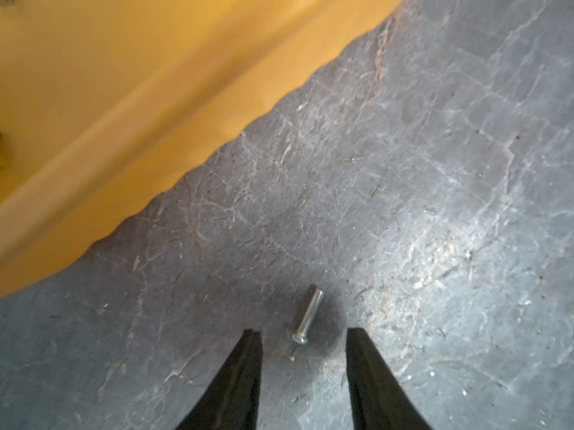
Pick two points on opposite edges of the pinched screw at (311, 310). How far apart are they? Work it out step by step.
Real size ~ 2.3 cm
Opposite edges: (298, 343), (320, 289)
Size in the image = sqrt((320 - 298)**2 + (343 - 289)**2) = 58 px
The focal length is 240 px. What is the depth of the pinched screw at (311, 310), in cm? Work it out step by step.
Depth = focal length * real size / size in the image = 240 * 2.3 / 58 = 9.5 cm
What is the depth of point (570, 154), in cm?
9.9
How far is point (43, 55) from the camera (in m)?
0.096
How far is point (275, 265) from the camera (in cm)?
10.5
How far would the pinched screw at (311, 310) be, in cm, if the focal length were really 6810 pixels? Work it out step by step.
Depth = focal length * real size / size in the image = 6810 * 2.3 / 58 = 270.1 cm
